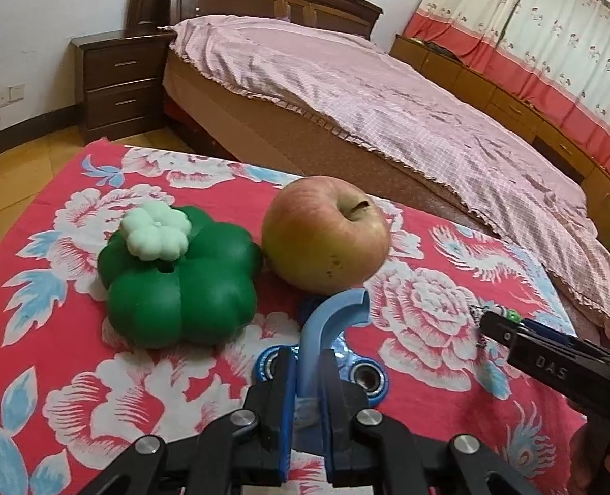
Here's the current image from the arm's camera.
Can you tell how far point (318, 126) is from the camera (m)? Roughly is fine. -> 0.77 m
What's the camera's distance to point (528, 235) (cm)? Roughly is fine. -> 56 cm
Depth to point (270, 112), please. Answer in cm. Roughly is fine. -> 86 cm
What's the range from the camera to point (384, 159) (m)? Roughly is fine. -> 0.69 m
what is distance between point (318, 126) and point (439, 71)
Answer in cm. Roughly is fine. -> 255 cm
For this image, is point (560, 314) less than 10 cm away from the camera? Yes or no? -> No
